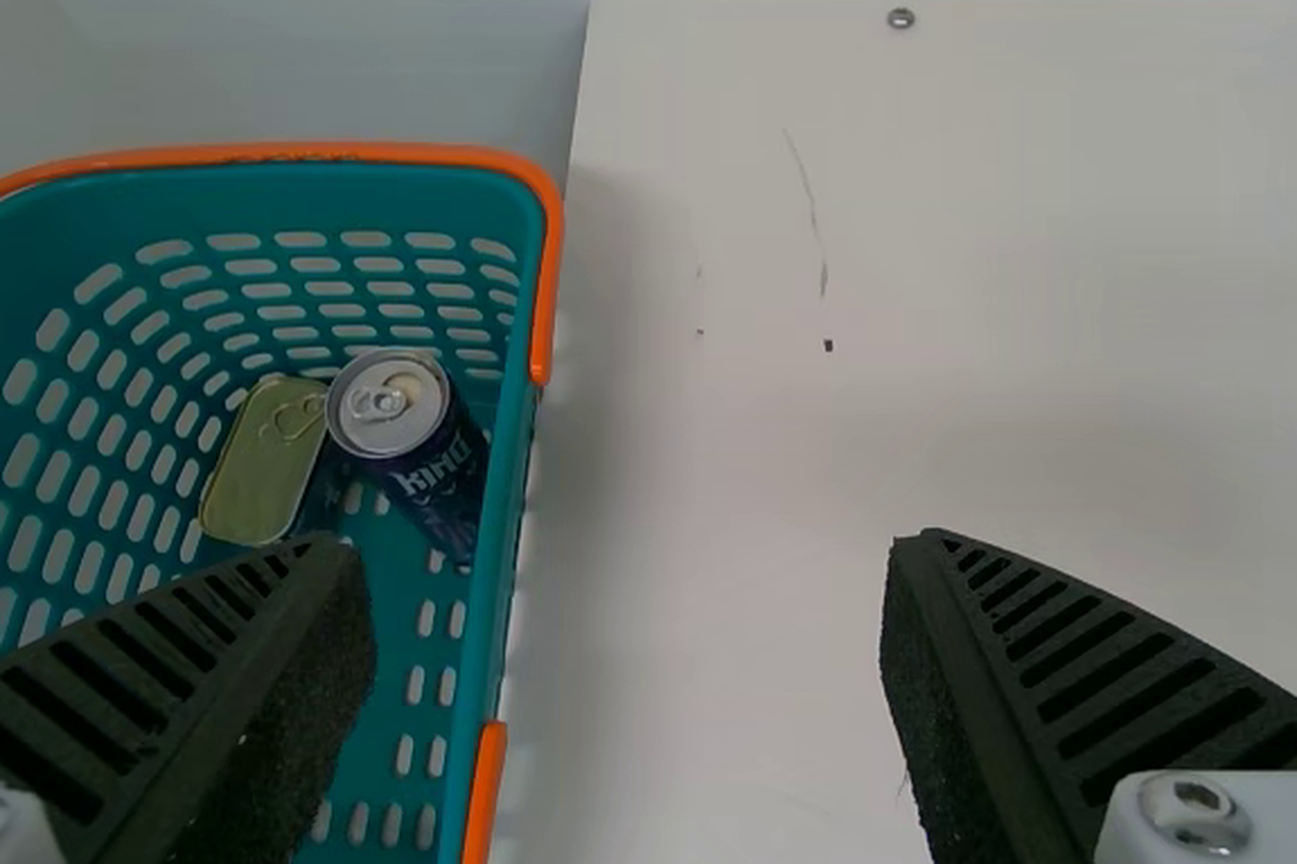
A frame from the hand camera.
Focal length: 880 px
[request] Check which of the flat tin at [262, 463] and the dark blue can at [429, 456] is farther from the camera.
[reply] My answer is the flat tin.
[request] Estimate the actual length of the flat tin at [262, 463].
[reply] I'd say 10.1 cm.
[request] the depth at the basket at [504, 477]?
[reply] That's 31.1 cm.
